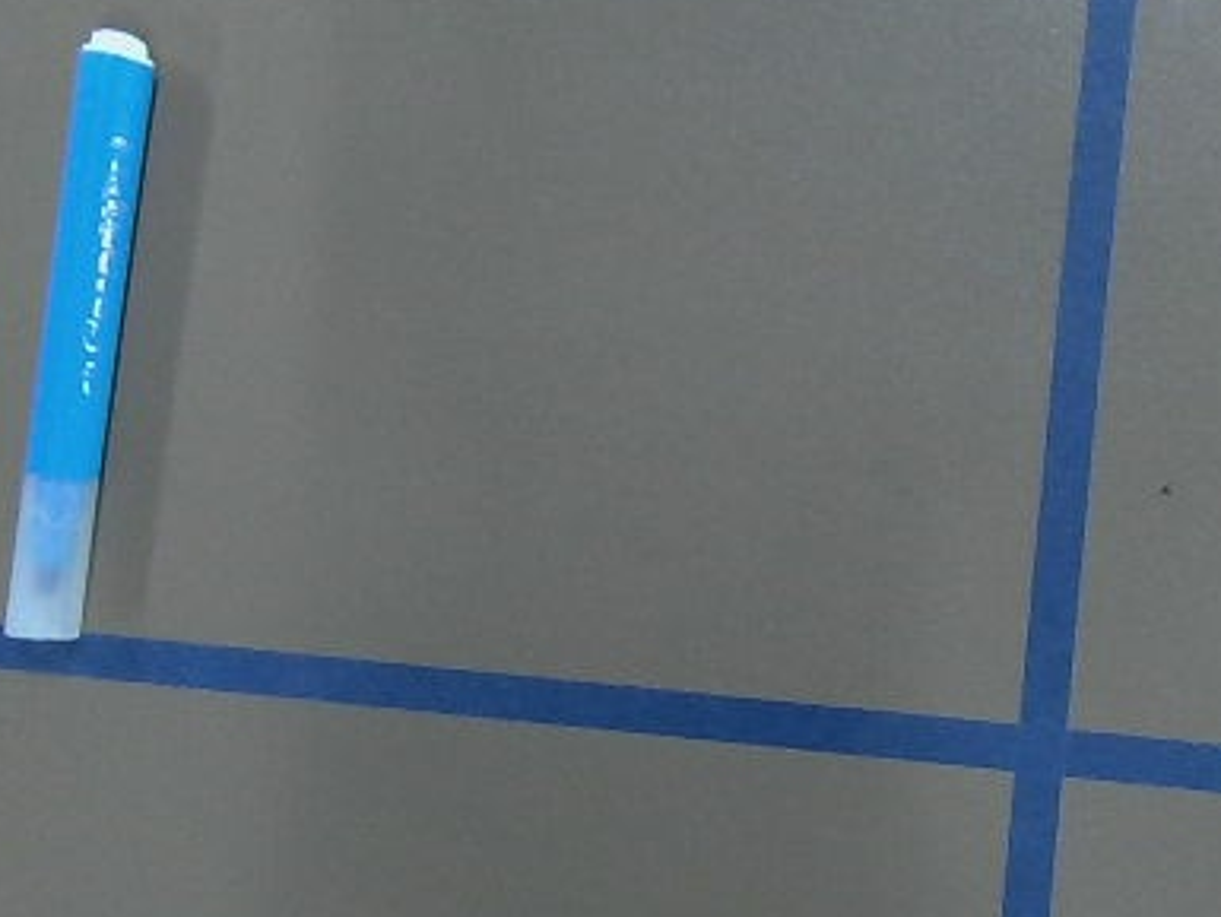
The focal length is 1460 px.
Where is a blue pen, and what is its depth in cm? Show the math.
Position in the image: (115, 71)
Edge pixels: (40, 640), (121, 33)
Span in pixels = √((121 - 40)² + (640 - 33)²) = 612 px
True span ≈ 13.4 cm
Depth = focal length × true span / span in pixels = 1460 × 13.4 / 612 = 32.0 cm
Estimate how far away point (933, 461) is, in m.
0.314
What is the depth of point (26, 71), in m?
0.332
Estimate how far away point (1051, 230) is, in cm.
31.3
